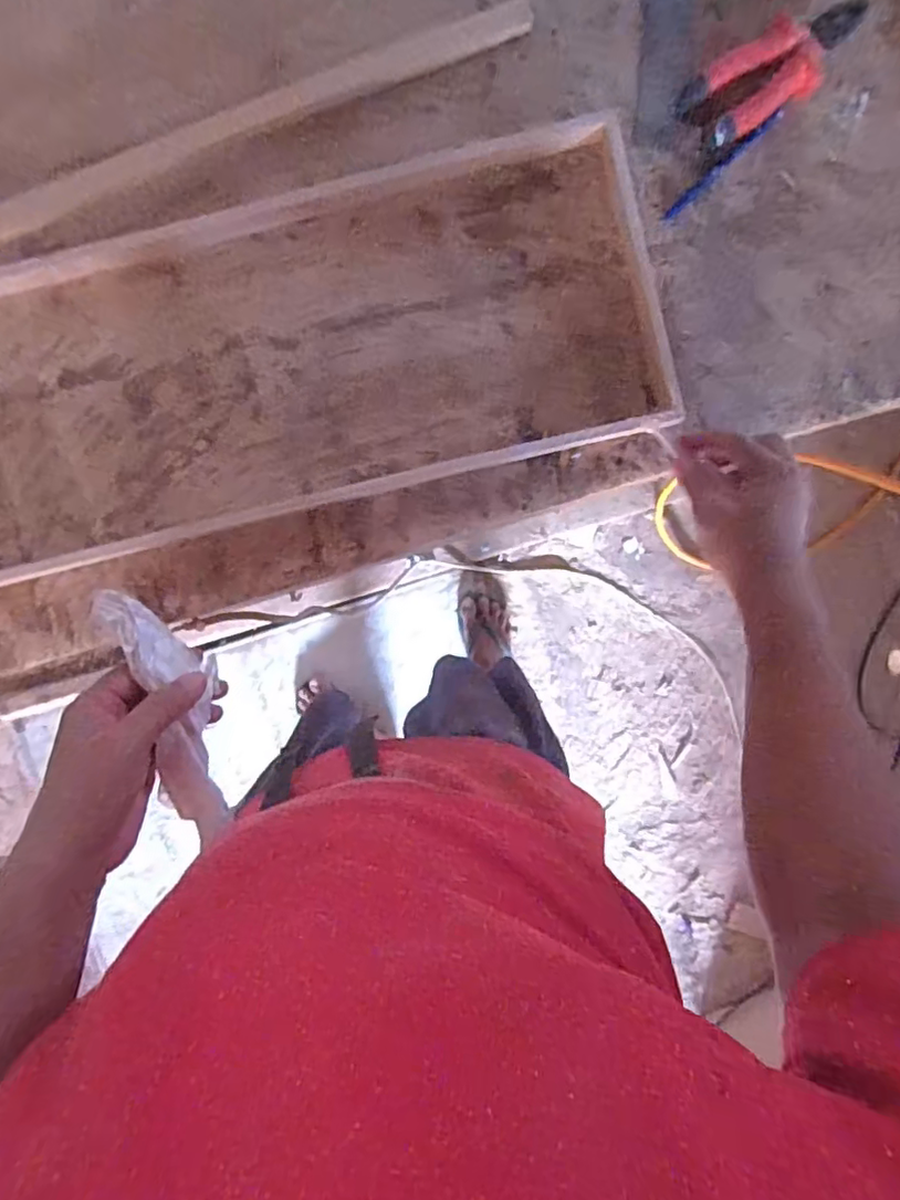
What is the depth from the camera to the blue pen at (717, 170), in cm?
55.1
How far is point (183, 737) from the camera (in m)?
0.43
